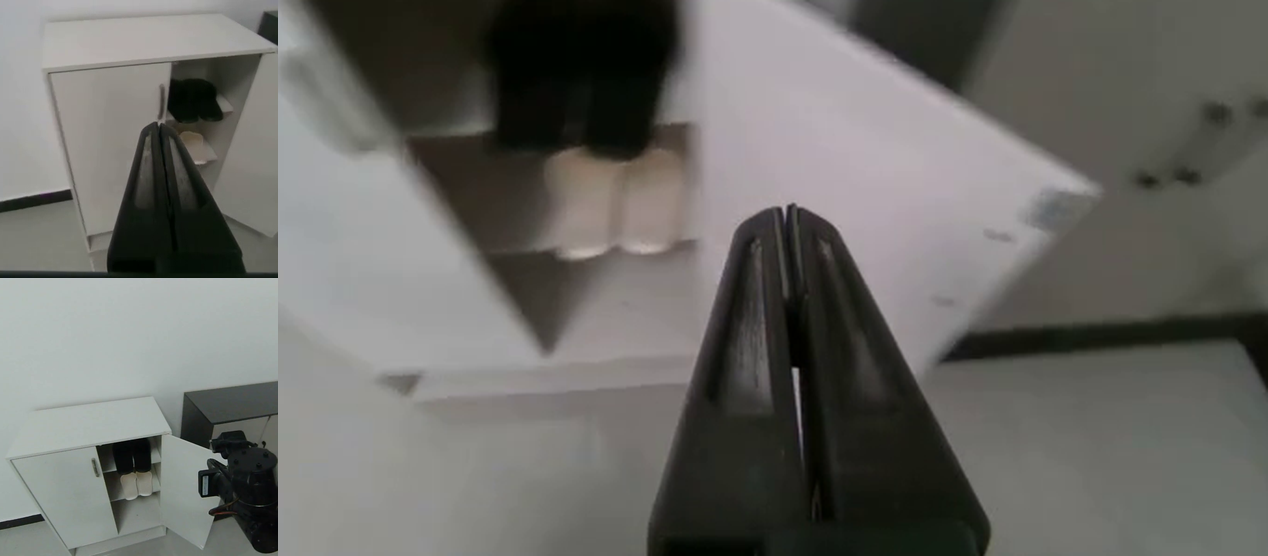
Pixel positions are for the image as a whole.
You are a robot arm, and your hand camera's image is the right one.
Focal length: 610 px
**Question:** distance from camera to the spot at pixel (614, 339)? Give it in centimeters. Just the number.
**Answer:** 103.3

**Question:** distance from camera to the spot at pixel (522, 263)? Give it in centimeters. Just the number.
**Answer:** 104.5

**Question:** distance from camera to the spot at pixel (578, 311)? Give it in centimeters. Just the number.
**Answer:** 104.4

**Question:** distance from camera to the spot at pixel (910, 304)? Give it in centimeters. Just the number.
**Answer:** 58.3

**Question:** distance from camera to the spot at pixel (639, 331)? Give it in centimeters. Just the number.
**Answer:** 104.1

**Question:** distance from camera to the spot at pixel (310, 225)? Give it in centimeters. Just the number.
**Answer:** 59.0

